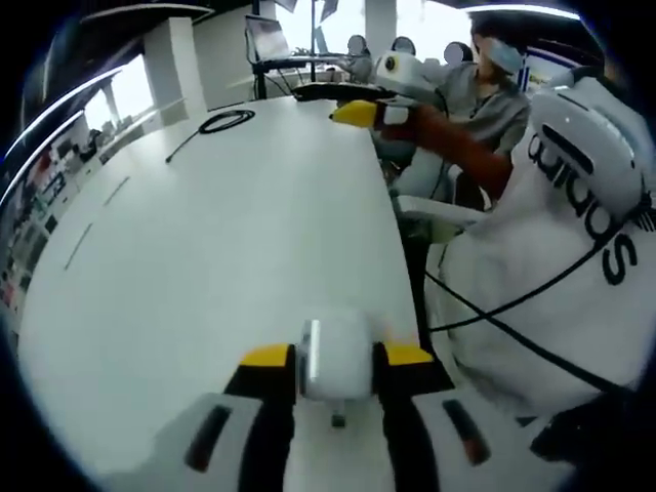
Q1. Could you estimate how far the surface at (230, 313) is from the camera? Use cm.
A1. 14.1cm.

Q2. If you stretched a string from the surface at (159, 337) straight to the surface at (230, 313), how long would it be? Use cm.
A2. 7.4cm.

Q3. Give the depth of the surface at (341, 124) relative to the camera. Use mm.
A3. 371mm.

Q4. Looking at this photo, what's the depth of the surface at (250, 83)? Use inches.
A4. 66.3in.

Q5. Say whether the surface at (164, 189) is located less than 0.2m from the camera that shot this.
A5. No.

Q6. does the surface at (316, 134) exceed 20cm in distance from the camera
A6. Yes.

